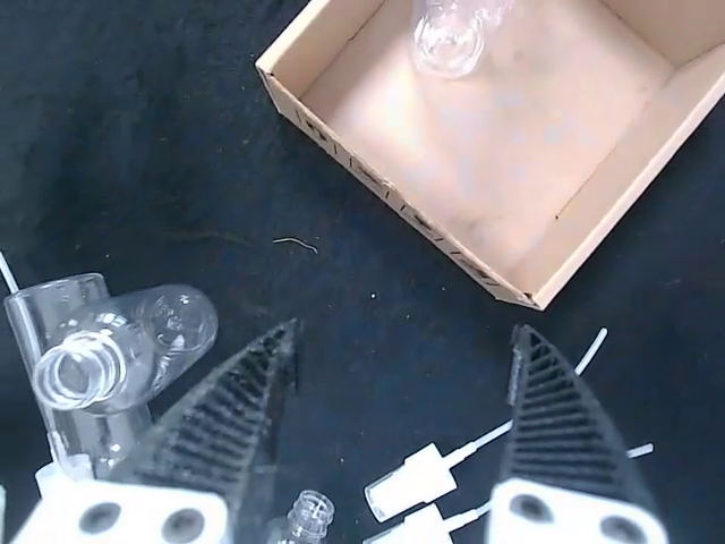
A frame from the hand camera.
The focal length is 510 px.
Checking: how far is the box at (510, 149) from my camera right now? (Unit: centimeters) -> 25.6 centimetres
What depth does the camera see the bottle at (448, 27) at? (Unit: centimeters) -> 25.5 centimetres
How far away from the viewer does the spot at pixel (377, 187) sit? (Unit: centimeters) -> 23.5 centimetres
Please report the distance between the lens and the spot at pixel (469, 391). (Unit: centimeters) -> 25.7 centimetres
depth of the spot at pixel (717, 151)
(Unit: centimeters) -> 25.7 centimetres
Depth comparison between the spot at pixel (337, 101) and the spot at pixel (376, 180): which is farther? -> the spot at pixel (337, 101)
Quick one: depth of the spot at pixel (684, 87)? (Unit: centimeters) -> 22.6 centimetres
